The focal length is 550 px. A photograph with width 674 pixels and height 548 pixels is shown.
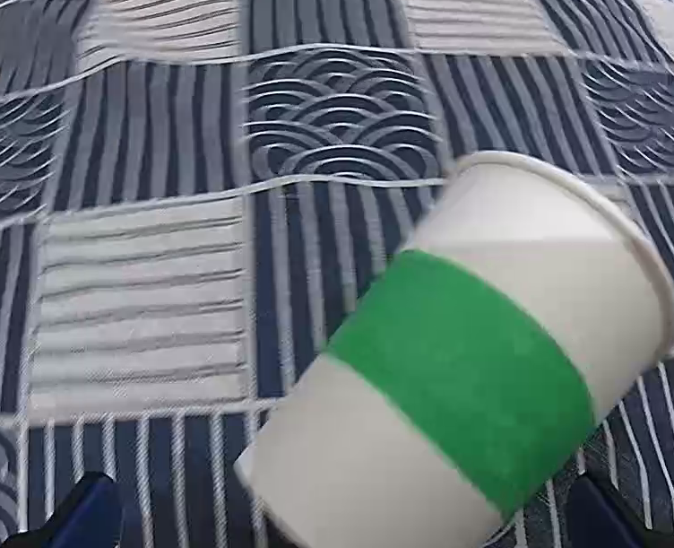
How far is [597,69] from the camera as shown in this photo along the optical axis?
0.233 m

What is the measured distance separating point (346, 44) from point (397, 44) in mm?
23

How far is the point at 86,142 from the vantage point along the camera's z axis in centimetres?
19.7

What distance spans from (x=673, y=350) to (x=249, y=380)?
145 millimetres

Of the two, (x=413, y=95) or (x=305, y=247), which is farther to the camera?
(x=413, y=95)

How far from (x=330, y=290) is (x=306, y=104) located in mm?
80

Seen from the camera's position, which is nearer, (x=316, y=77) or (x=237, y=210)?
(x=237, y=210)

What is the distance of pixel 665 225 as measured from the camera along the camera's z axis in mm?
193

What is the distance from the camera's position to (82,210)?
183 mm

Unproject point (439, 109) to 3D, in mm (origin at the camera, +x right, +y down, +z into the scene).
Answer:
(40, -66, 211)

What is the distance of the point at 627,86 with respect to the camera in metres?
0.229

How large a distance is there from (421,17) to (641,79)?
11.3 centimetres

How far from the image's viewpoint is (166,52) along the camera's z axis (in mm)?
221

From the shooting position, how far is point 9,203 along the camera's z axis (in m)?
0.184

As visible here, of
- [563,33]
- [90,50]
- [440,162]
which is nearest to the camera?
[440,162]

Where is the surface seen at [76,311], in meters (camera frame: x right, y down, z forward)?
(-0.085, 0.011, 0.166)

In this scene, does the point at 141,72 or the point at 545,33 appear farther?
the point at 545,33

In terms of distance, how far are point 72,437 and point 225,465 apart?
49mm

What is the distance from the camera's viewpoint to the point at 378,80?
215mm

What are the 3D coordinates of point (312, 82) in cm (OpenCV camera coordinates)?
(-1.0, -7.7, 21.4)

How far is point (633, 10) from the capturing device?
26.4 cm

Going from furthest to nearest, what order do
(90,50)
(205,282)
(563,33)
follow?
1. (563,33)
2. (90,50)
3. (205,282)

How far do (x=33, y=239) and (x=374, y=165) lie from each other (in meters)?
0.126
